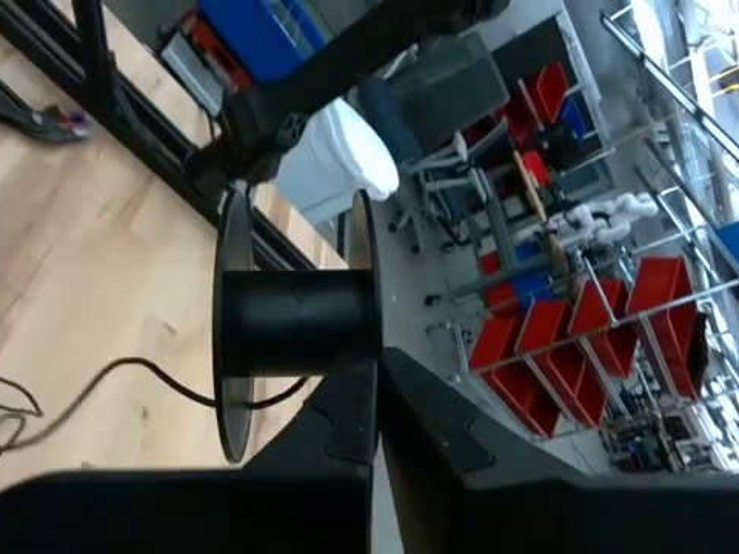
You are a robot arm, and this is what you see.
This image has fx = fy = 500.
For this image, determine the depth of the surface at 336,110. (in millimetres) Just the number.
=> 1722
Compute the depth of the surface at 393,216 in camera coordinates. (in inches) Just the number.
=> 149.6
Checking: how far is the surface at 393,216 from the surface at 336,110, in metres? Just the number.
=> 2.100
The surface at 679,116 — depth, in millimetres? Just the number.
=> 4777
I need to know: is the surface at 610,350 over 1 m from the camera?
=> yes
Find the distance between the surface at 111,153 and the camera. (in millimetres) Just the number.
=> 508
